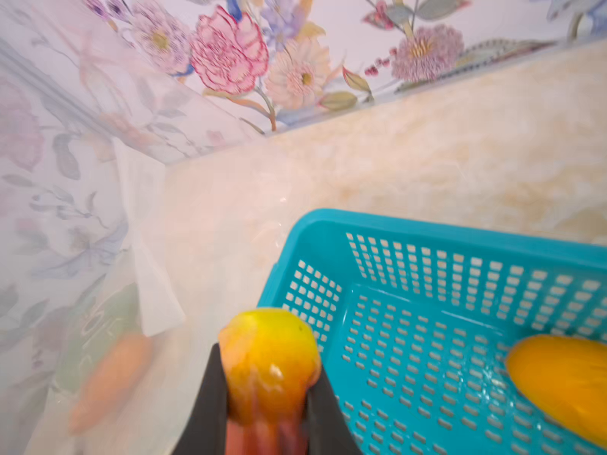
the yellow fruit at <269, 354> range from camera = 70 millimeters
the yellow fruit at <269, 354> measured width = 28 millimeters
